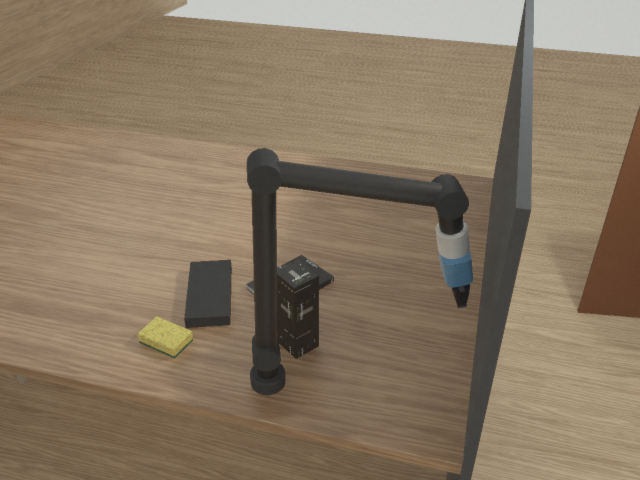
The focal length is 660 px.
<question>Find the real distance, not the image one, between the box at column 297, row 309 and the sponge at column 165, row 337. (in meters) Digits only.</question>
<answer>0.32</answer>
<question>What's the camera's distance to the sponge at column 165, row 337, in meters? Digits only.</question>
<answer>1.45</answer>
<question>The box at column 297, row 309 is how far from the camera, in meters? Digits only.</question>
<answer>1.35</answer>
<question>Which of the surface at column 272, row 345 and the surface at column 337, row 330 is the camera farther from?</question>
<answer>surface at column 337, row 330</answer>
